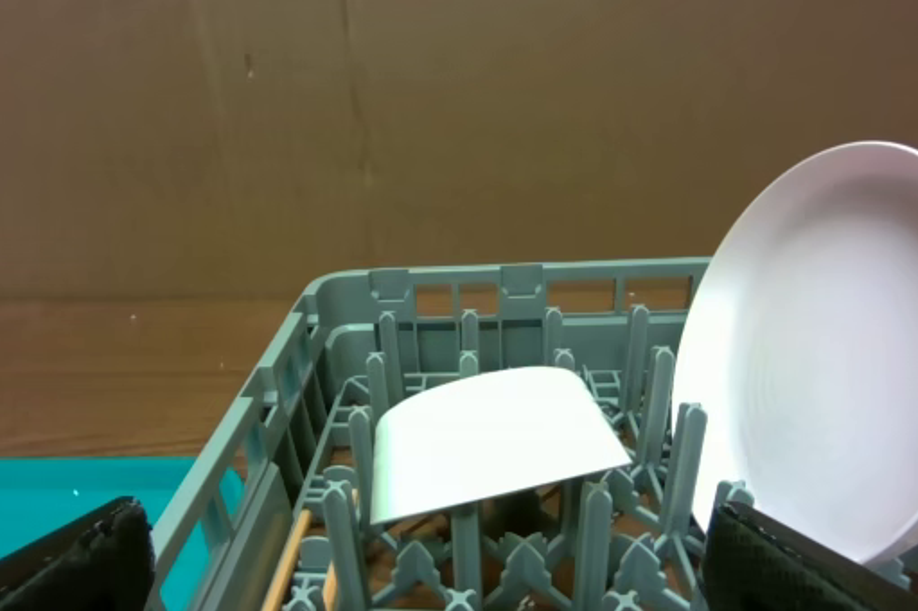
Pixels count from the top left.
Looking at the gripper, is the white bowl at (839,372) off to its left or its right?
right
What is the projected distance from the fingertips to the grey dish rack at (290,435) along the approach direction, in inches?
approximately 8.0 in
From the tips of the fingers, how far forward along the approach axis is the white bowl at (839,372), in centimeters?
approximately 15.1 cm
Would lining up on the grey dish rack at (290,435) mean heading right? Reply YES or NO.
NO
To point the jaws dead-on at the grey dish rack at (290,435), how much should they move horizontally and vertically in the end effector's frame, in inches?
left 3.1 in; down 5.1 in
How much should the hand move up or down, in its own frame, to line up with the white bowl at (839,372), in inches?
down 2.2 in
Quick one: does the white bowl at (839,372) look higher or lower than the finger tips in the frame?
higher
